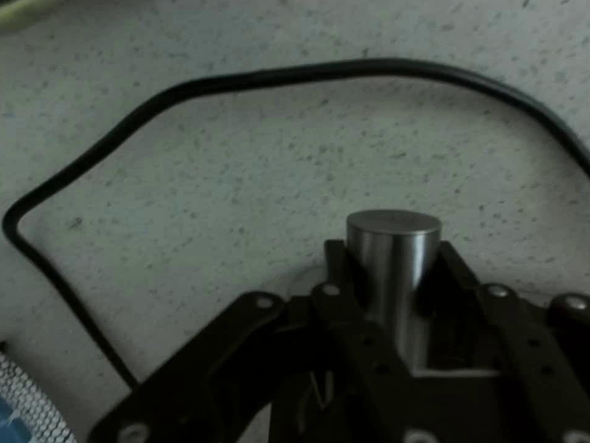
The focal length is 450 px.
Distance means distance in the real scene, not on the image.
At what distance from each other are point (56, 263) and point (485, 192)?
24.1 cm

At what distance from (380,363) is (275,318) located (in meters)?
0.033

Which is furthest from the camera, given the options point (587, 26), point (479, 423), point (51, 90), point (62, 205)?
point (62, 205)

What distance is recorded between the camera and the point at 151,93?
0.681 feet

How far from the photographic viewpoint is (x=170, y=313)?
0.279 metres

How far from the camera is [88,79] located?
208 mm

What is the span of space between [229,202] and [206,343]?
0.136 metres

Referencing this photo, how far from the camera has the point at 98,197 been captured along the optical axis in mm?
242

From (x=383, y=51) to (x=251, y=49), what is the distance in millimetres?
55

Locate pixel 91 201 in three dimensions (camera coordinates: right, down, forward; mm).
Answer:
(-109, -11, 244)

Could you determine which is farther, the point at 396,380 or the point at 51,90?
the point at 51,90

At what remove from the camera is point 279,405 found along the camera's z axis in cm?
25.2

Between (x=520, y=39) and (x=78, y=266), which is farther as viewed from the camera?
(x=78, y=266)

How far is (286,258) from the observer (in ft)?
0.809

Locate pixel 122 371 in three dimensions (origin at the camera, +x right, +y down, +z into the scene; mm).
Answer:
(-113, 99, 298)

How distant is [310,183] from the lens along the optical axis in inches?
8.70

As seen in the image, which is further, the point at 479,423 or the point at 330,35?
the point at 330,35

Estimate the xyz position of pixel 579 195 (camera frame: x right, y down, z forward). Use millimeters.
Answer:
(132, -12, 207)

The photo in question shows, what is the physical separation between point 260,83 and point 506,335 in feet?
0.396

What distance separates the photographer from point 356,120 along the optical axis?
0.202 meters

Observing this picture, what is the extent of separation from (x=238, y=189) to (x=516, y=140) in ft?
0.430

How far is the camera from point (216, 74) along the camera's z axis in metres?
0.199

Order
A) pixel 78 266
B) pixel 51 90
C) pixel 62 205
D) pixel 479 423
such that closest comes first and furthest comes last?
pixel 479 423, pixel 51 90, pixel 62 205, pixel 78 266
